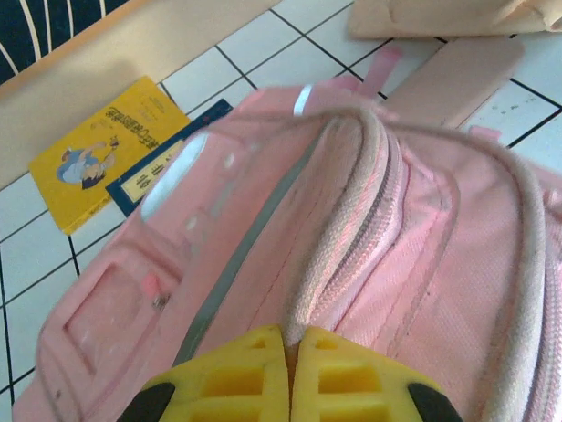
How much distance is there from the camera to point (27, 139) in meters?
0.498

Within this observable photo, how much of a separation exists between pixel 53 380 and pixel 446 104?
0.423 metres

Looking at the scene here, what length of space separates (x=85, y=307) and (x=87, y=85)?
322 millimetres

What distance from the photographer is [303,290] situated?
8.9 centimetres

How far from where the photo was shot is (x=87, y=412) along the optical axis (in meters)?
0.270

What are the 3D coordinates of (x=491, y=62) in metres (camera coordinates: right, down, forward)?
(0.203, -0.143, 0.347)

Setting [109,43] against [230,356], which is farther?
[109,43]

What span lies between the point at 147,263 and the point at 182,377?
0.887 feet

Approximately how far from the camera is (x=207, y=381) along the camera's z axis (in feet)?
0.218

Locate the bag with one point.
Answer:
[371, 258]

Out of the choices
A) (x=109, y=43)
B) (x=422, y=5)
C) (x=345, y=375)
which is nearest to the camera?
(x=345, y=375)

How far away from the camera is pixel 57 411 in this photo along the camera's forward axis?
0.917ft

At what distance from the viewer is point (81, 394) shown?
27.9 centimetres

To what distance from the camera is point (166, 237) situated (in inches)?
12.34

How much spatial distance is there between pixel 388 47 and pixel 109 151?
0.377m

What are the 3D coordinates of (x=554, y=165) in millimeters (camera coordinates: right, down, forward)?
(235, -39, 310)

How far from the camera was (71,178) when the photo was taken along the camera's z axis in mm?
468

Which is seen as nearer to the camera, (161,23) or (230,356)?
(230,356)
